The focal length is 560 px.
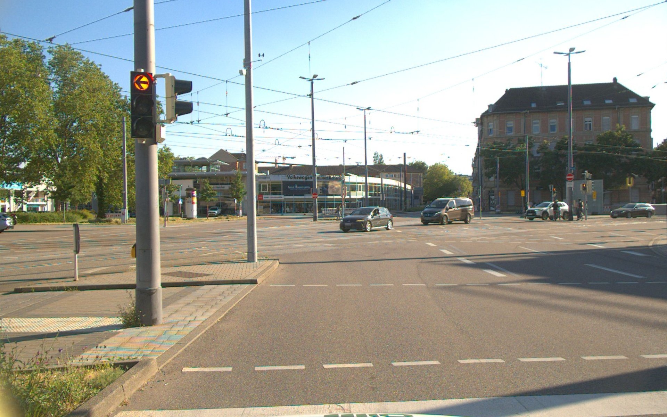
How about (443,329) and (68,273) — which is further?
(68,273)

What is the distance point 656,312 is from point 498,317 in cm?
260

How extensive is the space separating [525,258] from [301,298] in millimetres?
10204

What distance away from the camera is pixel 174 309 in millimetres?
8540

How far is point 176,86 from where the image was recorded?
7.39 m

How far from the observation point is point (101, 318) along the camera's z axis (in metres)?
8.00

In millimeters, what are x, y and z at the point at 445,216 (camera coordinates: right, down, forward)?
(8033, 801, 42201)

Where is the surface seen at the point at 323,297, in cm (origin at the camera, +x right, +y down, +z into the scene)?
(-28, 155, 984)

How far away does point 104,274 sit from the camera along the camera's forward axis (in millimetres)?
13486

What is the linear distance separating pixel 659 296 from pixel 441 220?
105 ft

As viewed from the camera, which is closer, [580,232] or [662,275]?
[662,275]

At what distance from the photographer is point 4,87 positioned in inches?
2104

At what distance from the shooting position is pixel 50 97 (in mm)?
62132

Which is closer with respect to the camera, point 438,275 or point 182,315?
point 182,315

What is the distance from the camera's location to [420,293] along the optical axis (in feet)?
34.5

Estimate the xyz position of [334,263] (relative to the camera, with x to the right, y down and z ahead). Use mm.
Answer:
(-127, 1564, 15694)

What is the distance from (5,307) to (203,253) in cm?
992

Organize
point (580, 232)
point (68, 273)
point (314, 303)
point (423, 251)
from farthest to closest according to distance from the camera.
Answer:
point (580, 232)
point (423, 251)
point (68, 273)
point (314, 303)

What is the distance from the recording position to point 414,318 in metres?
8.08

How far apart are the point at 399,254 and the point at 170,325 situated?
39.7 ft

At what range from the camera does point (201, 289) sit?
35.0 ft

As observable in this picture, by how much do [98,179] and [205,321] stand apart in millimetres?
66859

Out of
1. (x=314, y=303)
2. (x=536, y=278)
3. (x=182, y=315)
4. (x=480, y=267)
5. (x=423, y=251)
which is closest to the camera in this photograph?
(x=182, y=315)
